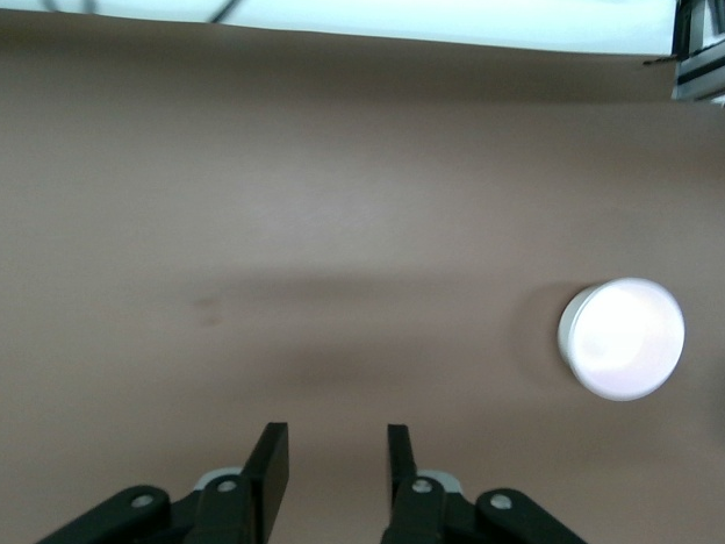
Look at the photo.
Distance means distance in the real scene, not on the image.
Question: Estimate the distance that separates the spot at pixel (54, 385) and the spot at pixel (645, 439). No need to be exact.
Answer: 65 cm.

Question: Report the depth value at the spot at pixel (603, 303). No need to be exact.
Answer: 48 cm.

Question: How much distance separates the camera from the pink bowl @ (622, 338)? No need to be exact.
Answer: 49 cm.

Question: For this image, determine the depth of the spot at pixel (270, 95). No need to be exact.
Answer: 45 cm.

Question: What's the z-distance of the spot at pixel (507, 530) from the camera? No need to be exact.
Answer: 10 cm.

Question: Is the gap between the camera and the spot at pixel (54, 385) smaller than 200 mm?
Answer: No.

